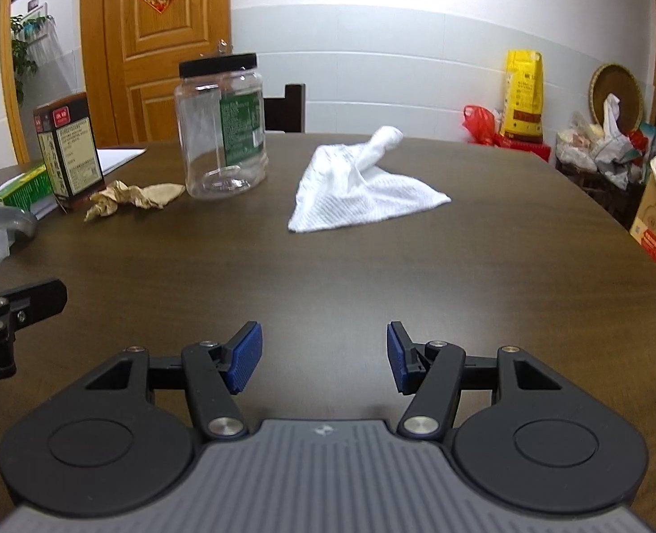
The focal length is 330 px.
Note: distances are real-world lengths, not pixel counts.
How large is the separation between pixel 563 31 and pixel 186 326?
7.987ft

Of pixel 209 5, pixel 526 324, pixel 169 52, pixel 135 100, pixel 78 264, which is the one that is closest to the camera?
pixel 526 324

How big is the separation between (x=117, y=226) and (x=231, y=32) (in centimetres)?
176.3

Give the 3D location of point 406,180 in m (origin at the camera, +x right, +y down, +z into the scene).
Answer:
(0.091, -0.098, 0.369)

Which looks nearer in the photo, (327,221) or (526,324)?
(526,324)

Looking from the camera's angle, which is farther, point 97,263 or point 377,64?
point 377,64

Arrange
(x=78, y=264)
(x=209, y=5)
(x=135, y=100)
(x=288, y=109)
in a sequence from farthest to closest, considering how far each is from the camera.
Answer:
(x=135, y=100), (x=209, y=5), (x=288, y=109), (x=78, y=264)

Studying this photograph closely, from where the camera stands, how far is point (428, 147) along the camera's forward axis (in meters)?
0.545

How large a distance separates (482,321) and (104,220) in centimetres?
40.7

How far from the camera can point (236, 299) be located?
236mm

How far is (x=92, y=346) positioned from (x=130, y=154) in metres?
0.483

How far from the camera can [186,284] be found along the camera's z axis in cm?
24.9

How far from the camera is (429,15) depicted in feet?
4.570

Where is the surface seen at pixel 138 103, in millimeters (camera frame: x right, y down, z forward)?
(-1163, -982, 1621)

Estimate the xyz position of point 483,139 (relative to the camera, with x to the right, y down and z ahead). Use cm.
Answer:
(92.9, -74.1, 172.1)

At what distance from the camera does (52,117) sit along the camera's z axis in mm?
280

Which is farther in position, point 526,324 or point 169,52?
point 169,52

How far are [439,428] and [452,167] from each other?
1.564 ft

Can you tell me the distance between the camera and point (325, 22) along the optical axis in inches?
57.73

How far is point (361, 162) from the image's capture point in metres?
0.385

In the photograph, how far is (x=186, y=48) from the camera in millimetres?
1441

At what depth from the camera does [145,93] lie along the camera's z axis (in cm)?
158.2

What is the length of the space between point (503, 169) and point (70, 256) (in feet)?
2.020
